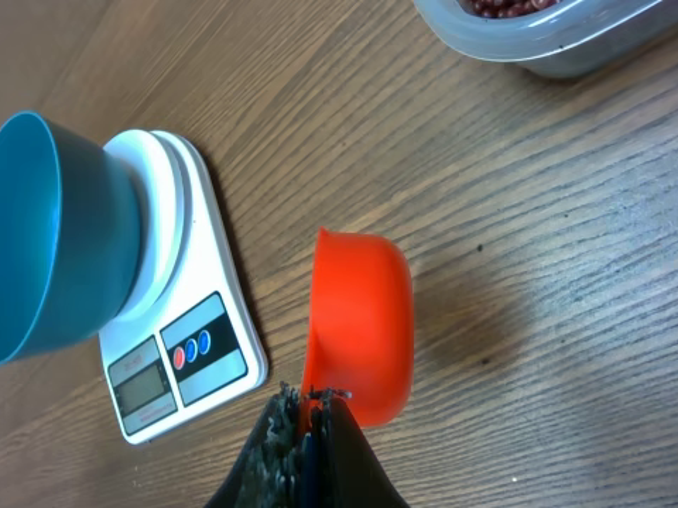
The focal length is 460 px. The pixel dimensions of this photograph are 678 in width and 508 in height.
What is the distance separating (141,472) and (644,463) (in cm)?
32.6

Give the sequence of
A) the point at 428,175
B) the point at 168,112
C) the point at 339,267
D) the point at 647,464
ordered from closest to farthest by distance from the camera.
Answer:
1. the point at 339,267
2. the point at 647,464
3. the point at 428,175
4. the point at 168,112

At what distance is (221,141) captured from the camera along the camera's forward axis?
332 mm

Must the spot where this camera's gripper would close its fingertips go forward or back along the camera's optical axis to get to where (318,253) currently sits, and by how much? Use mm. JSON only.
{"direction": "forward", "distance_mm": 39}

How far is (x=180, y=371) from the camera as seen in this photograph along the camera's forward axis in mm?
302

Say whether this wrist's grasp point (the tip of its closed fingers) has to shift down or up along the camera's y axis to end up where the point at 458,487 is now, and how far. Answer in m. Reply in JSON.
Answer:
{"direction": "down", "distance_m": 0.071}

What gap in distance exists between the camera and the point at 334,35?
28.1 cm

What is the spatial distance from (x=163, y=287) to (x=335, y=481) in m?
0.268

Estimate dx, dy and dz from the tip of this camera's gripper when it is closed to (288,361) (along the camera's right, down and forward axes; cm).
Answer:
(-2.6, 3.0, 17.7)

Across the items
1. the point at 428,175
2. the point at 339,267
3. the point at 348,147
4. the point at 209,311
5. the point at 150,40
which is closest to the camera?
the point at 339,267

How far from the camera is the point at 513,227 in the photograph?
20.7cm

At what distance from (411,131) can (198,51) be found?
21.8 centimetres

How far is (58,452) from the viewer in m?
0.422

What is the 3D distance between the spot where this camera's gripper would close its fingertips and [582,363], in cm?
13.6

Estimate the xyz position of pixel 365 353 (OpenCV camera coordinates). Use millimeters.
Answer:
(7, 27, 124)

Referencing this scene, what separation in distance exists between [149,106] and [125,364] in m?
0.223

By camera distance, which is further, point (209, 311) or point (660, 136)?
point (209, 311)

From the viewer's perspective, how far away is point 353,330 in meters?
0.124

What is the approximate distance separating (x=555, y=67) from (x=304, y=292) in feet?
0.553

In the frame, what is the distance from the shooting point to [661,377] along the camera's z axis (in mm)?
171

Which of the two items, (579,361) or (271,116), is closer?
(579,361)

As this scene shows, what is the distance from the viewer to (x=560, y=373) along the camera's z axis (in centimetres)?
19.0

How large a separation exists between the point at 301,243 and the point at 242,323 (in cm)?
6.0

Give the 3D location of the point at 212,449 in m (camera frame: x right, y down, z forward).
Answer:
(-0.084, 0.130, 0.302)

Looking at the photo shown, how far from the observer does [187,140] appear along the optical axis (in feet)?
1.086

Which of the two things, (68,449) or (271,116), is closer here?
(271,116)

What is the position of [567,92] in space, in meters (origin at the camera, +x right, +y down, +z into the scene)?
(0.098, -0.070, 0.200)
